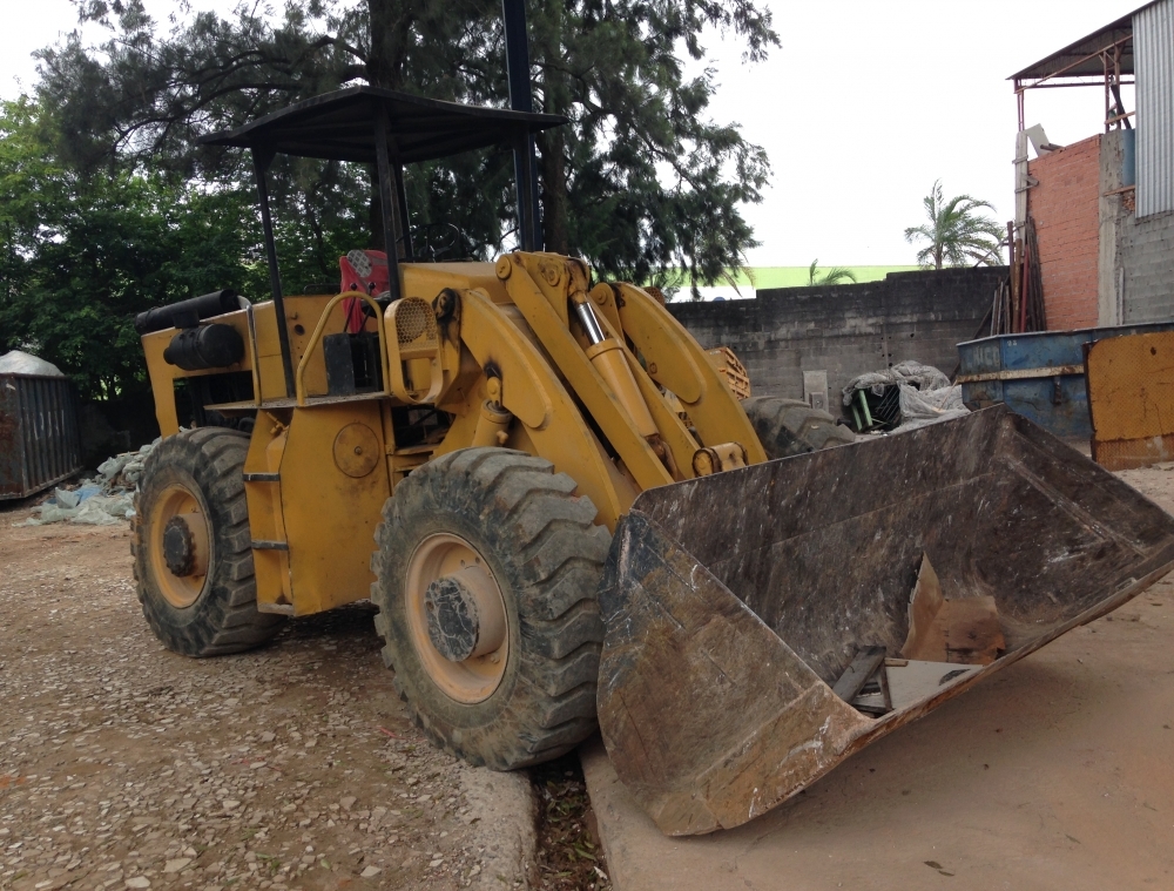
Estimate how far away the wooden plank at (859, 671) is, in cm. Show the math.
Edge pixels: (882, 646), (838, 696)
True span ≈ 25.4 cm
Span in pixels = √((882 − 838)² + (696 − 646)²) = 67 px
Focal length ≈ 1010 px
Distance from the camera = focal length × true span ÷ span in pixels = 1010 × 25.4 ÷ 67 = 382.9 cm
